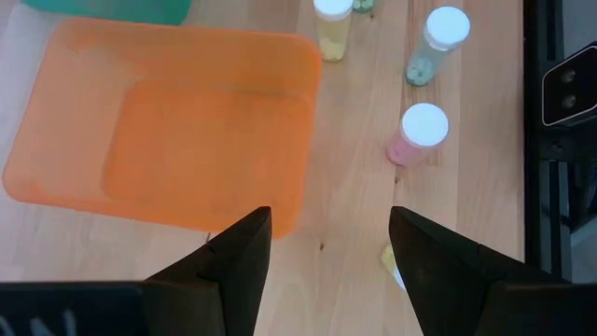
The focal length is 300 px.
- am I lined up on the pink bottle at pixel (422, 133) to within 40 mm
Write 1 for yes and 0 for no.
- 0
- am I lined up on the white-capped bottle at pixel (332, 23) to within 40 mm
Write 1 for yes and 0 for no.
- 0
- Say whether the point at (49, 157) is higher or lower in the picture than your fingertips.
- In the picture, the point at (49, 157) appears higher than the fingertips.
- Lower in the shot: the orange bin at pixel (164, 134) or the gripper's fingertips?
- In the shot, the gripper's fingertips appear lower than the orange bin at pixel (164, 134).
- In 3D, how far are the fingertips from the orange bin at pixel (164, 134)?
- Around 199 mm, I'd say.
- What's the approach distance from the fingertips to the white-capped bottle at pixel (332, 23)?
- Something like 131 mm.
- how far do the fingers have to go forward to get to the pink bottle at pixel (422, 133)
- 76 mm from the fingertips.
